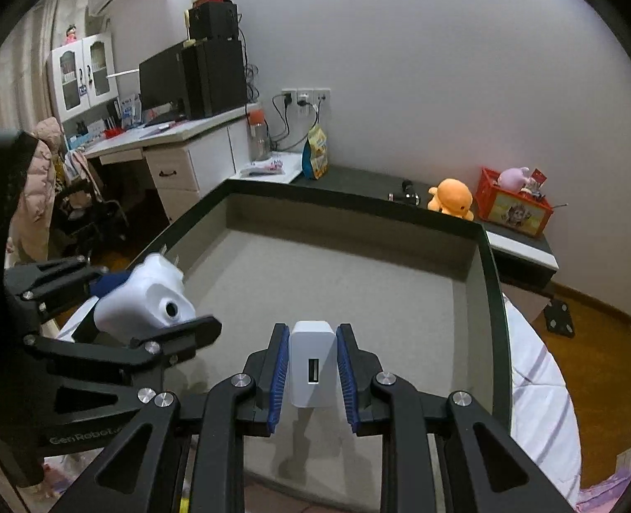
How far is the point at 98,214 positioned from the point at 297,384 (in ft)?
5.926

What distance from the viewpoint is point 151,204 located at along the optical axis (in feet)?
6.120

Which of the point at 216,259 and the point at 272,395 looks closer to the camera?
the point at 272,395

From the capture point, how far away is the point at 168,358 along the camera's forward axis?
92mm

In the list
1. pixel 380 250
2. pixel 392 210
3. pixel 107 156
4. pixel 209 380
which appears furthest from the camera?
pixel 107 156

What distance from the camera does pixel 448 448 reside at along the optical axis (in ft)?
0.159

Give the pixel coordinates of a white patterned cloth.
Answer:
[540, 403]

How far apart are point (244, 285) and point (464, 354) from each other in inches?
7.75

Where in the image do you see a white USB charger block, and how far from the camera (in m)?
[311, 364], 0.108 m

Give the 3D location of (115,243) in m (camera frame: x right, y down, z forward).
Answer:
(-1.461, -0.113, 1.450)

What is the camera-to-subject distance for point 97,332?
0.422ft

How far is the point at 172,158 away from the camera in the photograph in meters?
0.847

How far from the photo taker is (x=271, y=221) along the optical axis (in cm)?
28.0

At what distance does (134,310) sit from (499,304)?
0.718 feet

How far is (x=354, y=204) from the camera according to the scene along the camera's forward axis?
24.3 cm

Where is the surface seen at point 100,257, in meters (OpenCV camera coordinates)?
(-1.550, -0.016, 1.359)

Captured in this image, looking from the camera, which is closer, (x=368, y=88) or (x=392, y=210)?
(x=392, y=210)

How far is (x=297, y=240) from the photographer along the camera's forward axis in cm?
27.2

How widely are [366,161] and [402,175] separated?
0.187 metres
